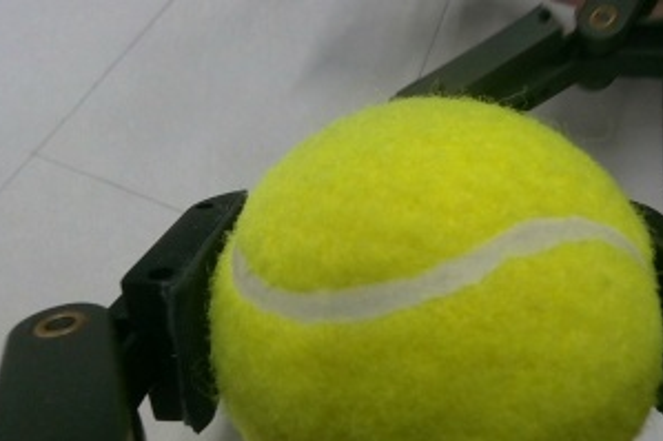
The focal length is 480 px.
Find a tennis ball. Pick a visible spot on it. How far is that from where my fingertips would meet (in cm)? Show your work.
Where the fingertips would meet: pixel (404, 245), depth ~ 10.8 cm
Tennis ball: pixel (437, 333), depth ~ 5.7 cm
Forward = object depth - fingertip depth = 5.7 - 10.8 = -5.1 cm
Right of the fingertips ~ 0.2 cm
Down from the fingertips ~ 1.3 cm
Total distance = sqrt(forward**2 + right**2 + down**2) = sqrt((-5.1)**2 + 0.2**2 + 1.3**2) = 5.3 cm
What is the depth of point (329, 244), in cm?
6.0
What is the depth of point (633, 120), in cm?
20.7
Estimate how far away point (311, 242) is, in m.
0.06
